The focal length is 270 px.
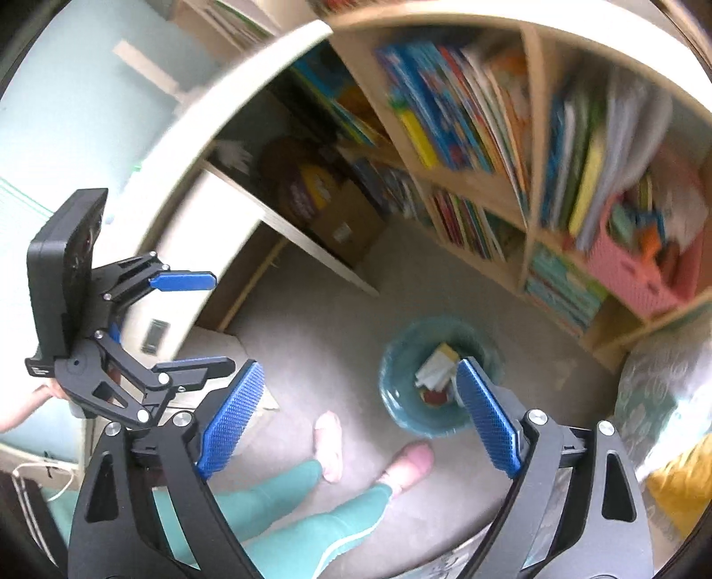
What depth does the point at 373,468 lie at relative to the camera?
2.372 feet

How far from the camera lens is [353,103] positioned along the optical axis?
509mm

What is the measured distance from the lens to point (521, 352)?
653 millimetres

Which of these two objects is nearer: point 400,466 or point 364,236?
point 400,466

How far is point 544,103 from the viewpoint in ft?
0.562

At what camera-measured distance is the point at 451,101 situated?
34.6cm

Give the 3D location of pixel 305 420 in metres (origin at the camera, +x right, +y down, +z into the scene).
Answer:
(-0.191, 0.455, 0.876)

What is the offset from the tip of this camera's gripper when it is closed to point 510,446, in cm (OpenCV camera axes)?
(4.4, 1.0, -6.6)

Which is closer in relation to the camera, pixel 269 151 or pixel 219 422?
pixel 219 422

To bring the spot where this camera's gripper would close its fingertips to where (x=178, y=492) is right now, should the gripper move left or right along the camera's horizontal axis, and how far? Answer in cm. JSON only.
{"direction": "left", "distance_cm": 4.6}

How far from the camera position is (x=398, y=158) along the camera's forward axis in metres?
0.565

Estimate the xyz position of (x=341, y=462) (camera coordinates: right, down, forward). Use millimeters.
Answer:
(-59, 551, 755)

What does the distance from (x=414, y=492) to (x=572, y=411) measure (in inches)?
20.22

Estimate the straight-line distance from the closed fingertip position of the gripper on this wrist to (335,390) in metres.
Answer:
0.798

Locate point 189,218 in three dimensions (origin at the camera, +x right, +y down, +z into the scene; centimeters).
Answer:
(-23.7, -10.2, 31.8)

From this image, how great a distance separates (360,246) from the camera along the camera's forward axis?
36.66 inches

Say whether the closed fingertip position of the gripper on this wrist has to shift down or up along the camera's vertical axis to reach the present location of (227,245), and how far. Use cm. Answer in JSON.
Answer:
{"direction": "up", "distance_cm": 10.7}

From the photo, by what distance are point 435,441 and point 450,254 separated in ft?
1.894

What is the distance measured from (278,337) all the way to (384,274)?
0.484 meters

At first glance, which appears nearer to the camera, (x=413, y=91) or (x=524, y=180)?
(x=524, y=180)

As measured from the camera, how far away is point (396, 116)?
422 mm

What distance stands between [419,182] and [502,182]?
19.9 cm

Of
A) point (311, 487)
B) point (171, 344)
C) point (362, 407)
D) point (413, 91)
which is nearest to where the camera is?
point (413, 91)

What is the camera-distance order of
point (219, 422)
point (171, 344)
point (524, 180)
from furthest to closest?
point (171, 344), point (524, 180), point (219, 422)

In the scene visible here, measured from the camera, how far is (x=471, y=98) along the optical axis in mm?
319

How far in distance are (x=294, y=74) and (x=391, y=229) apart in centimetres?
62.9

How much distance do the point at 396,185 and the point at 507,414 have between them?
0.767 meters
